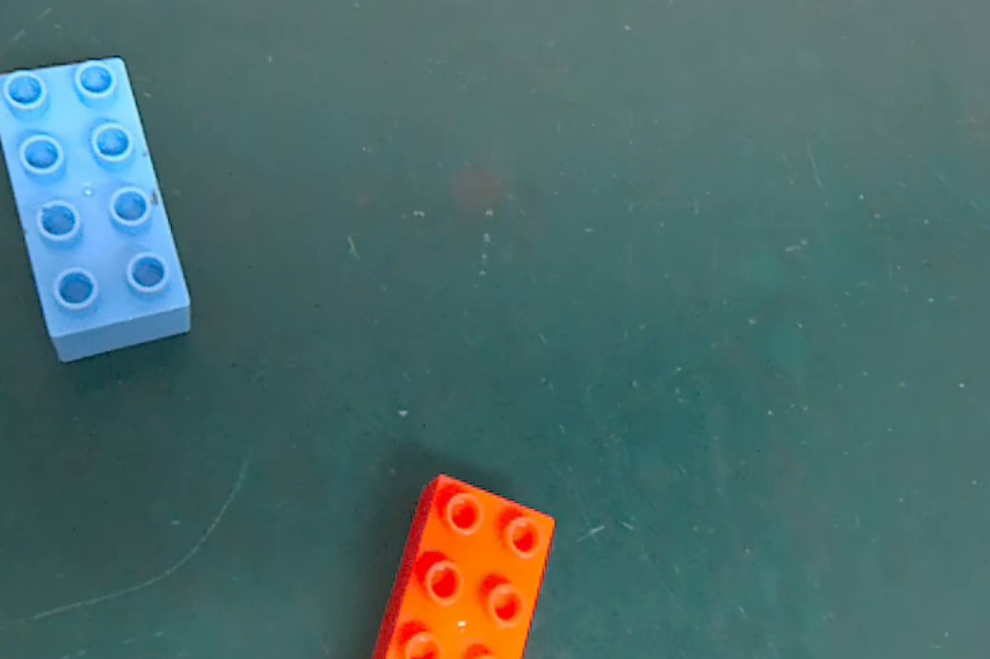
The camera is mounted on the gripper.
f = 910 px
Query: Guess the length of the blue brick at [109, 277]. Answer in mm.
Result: 67mm
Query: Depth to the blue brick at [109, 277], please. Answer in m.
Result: 0.211m
